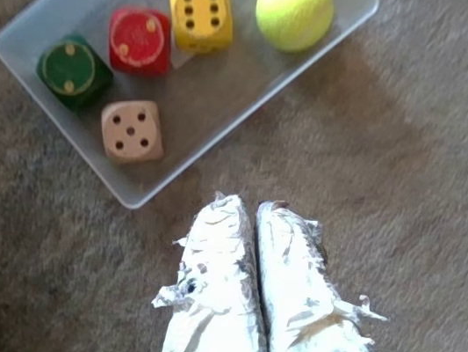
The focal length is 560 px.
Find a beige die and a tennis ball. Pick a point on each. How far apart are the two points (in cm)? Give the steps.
Beige die: pixel (131, 131), depth ≈ 49.4 cm
Tennis ball: pixel (294, 8), depth ≈ 46.7 cm
Difference in the image plane ≈ 17.0 cm
Depth difference = 49.4 − 46.7 = 2.7 cm
Total distance = √(difference in the image plane² + depth difference²) = √(17.0² + 2.7²) = 17.2 cm
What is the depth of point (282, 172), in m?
0.546
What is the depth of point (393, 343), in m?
0.570
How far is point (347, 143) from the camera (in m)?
0.542
